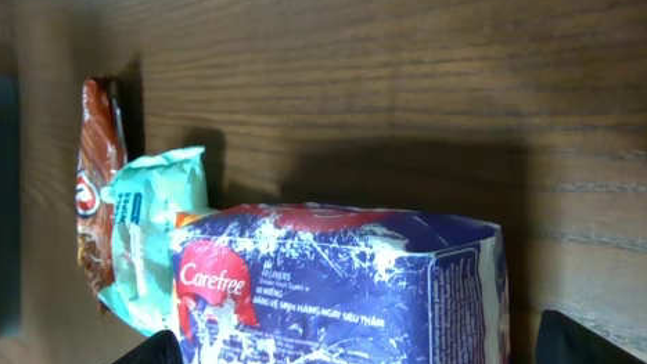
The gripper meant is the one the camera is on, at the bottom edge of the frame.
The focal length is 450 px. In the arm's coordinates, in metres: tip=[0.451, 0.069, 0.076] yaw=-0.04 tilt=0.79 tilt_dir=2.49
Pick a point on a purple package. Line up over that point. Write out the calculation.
Purple package: at (342, 328)
Spot straight below the gripper: (424, 325)
Gap right in the picture ≈ -0.024 m
Gap up in the picture ≈ -0.004 m
Picture right, in the arm's axes = (cos(yaw), sin(yaw)) = (cos(-0.04), sin(-0.04)) = (0.999, -0.040)
Picture up, in the arm's axes = (-sin(yaw), cos(yaw)) = (0.040, 0.999)
Move = gap right · picture right + gap up · picture up = -0.024 · (0.999, -0.040) + (-0.004) · (0.040, 0.999) = (-0.024, -0.003) m
Goal = tip + move = (0.451, 0.069) + (-0.024, -0.003) = (0.427, 0.066) m
Length of the move = √((-0.024)² + (-0.003)²) = 0.024 m
Lined up already (within 0.02 m)? 0.024 ≥ 0.02, so no
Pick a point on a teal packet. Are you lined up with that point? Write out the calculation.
Teal packet: at (154, 190)
Spot straight below the gripper: (424, 325)
Gap right in the picture ≈ -0.183 m
Gap up in the picture ≈ 0.036 m
Picture right, in the arm's axes = (cos(yaw), sin(yaw)) = (cos(-0.04), sin(-0.04)) = (0.999, -0.040)
Picture up, in the arm's axes = (-sin(yaw), cos(yaw)) = (0.040, 0.999)
Move = gap right · picture right + gap up · picture up = -0.183 · (0.999, -0.040) + 0.036 · (0.040, 0.999) = (-0.181, 0.043) m
Goal = tip + move = (0.451, 0.069) + (-0.181, 0.043) = (0.270, 0.112) m
Length of the move = √((-0.181)² + 0.043²) = 0.186 m
Lined up (within 0.02 m)? 0.186 ≥ 0.02, so no
